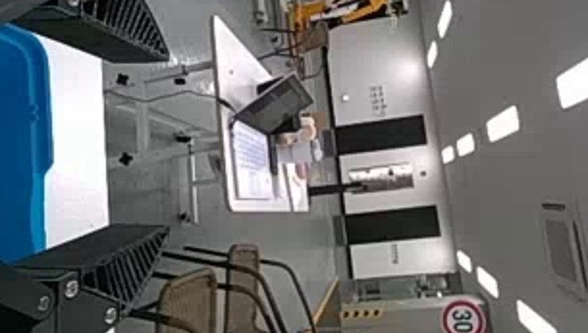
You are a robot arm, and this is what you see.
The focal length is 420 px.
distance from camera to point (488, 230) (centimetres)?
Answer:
642.7 cm.
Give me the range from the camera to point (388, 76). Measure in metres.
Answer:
Around 8.548 m.
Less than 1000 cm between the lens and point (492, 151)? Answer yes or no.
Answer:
yes
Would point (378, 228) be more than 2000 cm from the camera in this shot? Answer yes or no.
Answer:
no
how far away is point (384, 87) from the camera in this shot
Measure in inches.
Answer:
The camera is 338.1 in from point (384, 87).
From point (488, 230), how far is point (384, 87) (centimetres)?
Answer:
They're about 359.0 cm apart.
